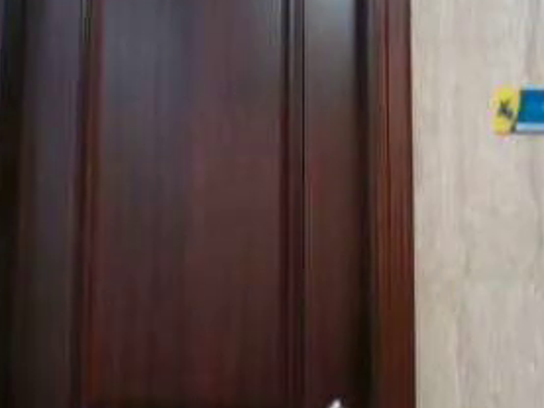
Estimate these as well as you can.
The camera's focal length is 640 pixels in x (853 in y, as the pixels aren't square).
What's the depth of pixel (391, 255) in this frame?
about 1.14 m

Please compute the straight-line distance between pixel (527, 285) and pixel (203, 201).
about 0.61 m

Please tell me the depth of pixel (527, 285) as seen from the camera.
about 1.16 m

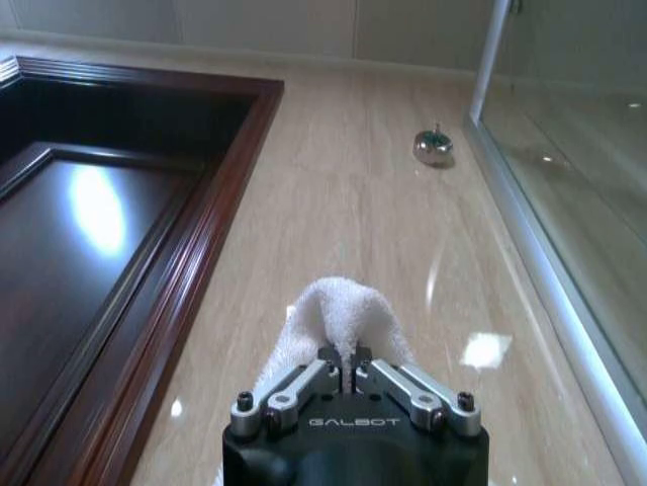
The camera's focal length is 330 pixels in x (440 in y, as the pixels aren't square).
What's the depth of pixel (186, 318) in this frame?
about 0.43 m

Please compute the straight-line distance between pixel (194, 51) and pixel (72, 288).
about 0.83 m

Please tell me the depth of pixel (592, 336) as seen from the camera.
about 0.42 m

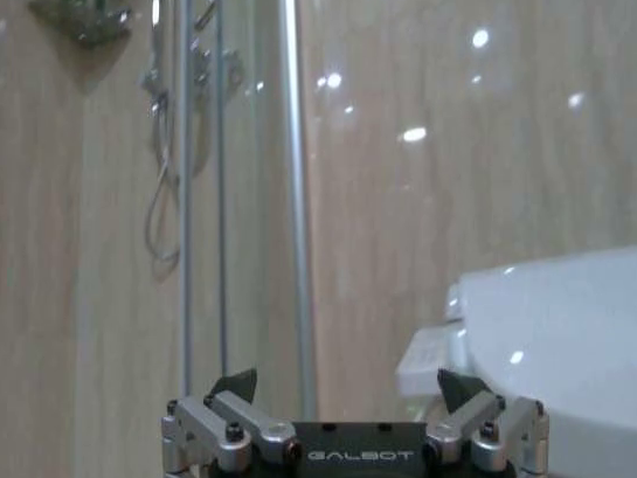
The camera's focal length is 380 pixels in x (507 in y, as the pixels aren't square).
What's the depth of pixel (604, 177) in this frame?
about 0.82 m

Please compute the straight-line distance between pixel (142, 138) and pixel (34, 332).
about 0.51 m

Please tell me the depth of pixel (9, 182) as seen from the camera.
about 1.08 m

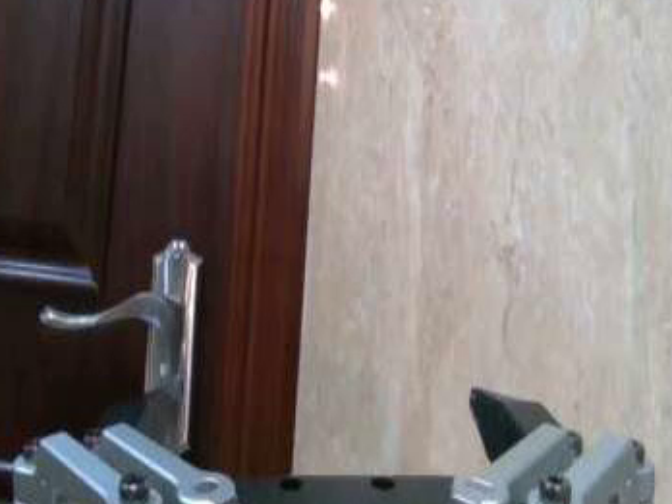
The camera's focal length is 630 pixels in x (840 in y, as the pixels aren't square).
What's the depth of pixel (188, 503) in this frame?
about 0.13 m

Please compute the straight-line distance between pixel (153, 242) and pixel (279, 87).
about 0.18 m

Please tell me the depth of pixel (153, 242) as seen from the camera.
about 0.57 m

